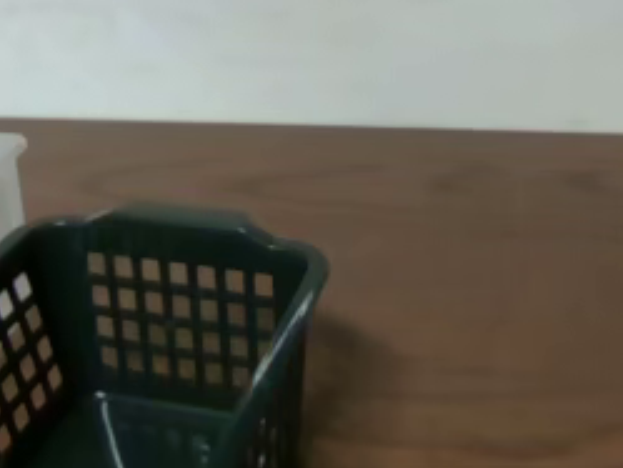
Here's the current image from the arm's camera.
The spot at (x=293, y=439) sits 12 inches from the camera.
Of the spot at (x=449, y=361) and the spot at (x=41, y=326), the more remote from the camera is the spot at (x=449, y=361).
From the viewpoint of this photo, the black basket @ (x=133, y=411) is 14 inches away.
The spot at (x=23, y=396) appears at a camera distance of 13 inches.
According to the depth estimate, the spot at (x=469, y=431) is 13 inches from the camera.
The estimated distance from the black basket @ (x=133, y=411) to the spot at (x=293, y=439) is 3 inches.
